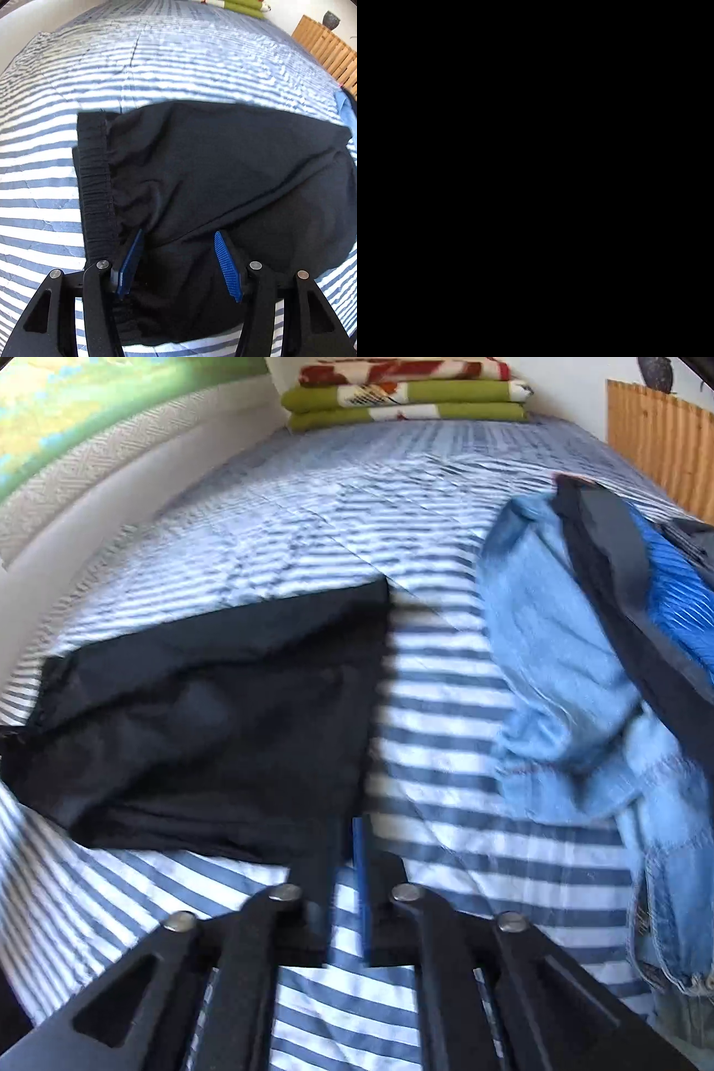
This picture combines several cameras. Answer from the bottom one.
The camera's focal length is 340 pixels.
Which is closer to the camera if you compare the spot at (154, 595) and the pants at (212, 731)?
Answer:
The pants at (212, 731).
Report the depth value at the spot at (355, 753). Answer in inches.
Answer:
7.5 in.
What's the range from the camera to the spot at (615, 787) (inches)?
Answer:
5.3 in.
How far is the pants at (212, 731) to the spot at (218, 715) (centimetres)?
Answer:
1.2 cm.
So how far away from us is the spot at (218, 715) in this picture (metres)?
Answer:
0.223 m.
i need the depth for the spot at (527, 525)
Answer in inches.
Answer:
9.8 in.
